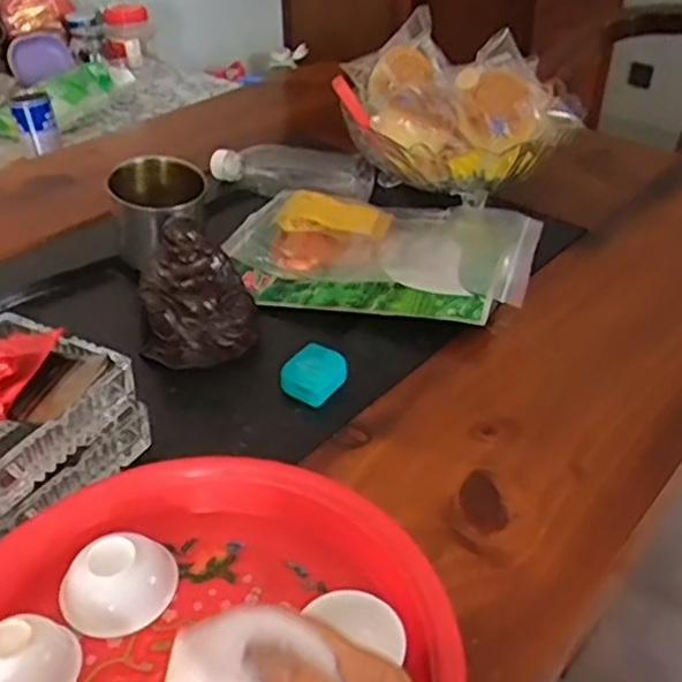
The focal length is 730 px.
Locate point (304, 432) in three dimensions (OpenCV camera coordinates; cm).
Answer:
(-2.5, 6.4, 50.6)

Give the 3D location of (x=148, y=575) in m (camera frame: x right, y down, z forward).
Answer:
(-0.105, 0.127, 0.396)

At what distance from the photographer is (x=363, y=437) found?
49.6cm

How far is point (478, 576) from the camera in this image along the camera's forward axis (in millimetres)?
406

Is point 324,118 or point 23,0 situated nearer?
point 324,118

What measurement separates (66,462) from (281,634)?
10.48 inches

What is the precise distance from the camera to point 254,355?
0.586 metres

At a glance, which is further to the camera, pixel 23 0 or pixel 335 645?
pixel 23 0

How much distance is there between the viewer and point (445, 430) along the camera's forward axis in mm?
499

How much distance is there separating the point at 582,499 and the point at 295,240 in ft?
1.147

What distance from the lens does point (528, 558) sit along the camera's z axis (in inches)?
16.15

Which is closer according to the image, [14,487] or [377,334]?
[14,487]

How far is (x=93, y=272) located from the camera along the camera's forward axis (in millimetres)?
684

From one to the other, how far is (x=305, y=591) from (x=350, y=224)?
1.334 feet

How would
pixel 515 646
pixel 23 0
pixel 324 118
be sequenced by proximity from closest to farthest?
pixel 515 646
pixel 324 118
pixel 23 0

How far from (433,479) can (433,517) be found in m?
0.033

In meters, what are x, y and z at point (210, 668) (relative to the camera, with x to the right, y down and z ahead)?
(-0.034, 0.086, 0.191)

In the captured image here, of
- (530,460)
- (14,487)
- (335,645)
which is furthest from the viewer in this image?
(530,460)

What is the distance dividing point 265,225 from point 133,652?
432 mm

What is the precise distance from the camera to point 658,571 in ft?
4.031

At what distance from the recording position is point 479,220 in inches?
27.30

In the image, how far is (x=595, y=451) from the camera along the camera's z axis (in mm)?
481

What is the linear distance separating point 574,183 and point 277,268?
33.2cm
